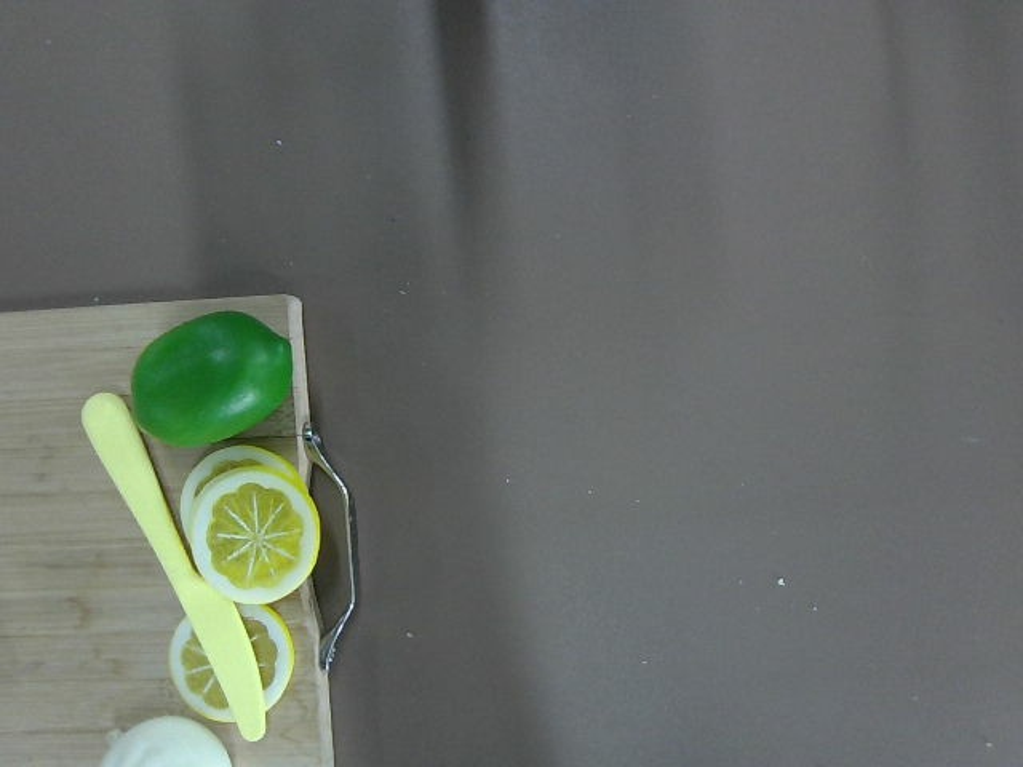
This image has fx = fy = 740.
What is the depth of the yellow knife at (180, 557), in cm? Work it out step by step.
Real size ≈ 16.8 cm
Edge pixels: (97, 395), (265, 722)
Size in the image = √((265 - 97)² + (722 - 395)²) = 368 px
Distance from the camera = focal length · real size / size in the image = 740 · 16.8 / 368 = 33.8 cm
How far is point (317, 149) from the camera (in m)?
0.348
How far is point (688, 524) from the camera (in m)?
0.345
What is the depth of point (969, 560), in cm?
33.9
